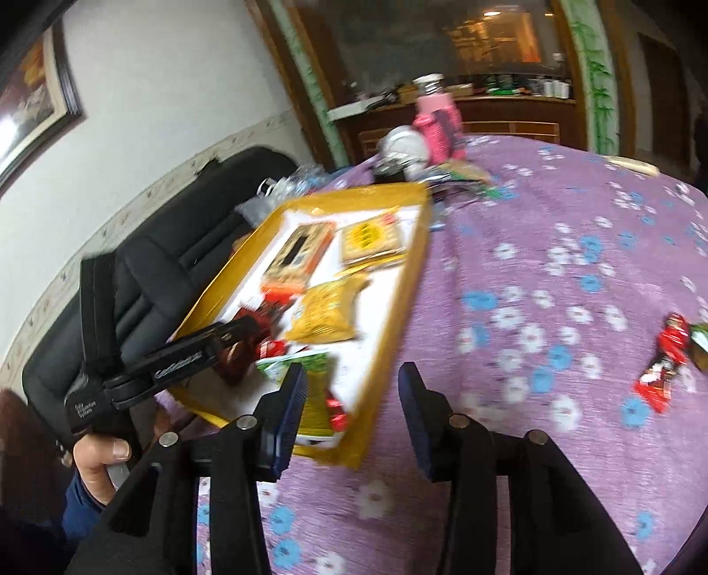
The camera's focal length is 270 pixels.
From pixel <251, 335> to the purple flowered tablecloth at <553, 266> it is 11.5 inches.
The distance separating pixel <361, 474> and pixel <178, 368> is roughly 5.2 inches.
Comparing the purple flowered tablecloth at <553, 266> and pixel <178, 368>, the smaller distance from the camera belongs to pixel <178, 368>.
